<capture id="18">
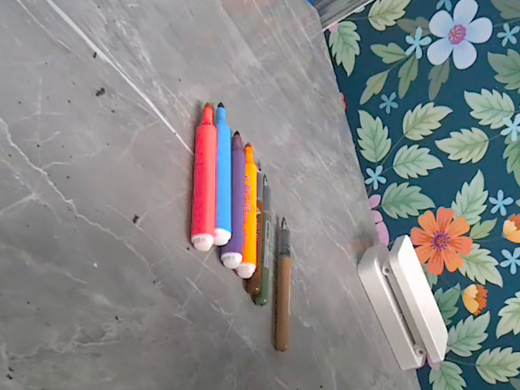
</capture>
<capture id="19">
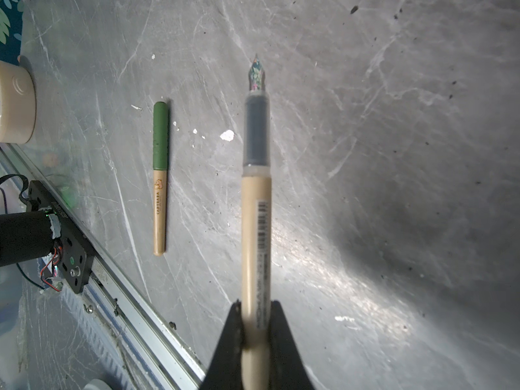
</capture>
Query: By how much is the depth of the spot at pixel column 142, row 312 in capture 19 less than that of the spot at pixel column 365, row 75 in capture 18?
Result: 0.574 meters
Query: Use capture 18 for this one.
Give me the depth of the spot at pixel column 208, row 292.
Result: 0.363 meters
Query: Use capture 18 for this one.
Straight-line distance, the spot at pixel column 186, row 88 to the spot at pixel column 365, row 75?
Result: 0.448 meters
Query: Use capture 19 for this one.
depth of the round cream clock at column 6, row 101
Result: 0.321 meters
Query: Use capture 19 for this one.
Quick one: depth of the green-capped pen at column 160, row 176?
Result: 0.202 meters
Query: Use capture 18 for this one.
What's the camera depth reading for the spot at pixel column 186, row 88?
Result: 0.436 meters
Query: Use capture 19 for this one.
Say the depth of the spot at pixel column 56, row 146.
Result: 0.323 meters
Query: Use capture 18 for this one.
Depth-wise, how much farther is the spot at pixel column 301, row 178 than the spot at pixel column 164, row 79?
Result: 0.143 meters
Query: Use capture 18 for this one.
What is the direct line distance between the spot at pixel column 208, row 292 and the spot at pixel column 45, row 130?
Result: 0.136 meters
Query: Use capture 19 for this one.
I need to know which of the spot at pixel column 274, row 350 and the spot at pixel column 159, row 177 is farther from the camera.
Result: The spot at pixel column 159, row 177
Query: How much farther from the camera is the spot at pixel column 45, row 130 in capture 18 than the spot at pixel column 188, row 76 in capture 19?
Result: 0.114 meters
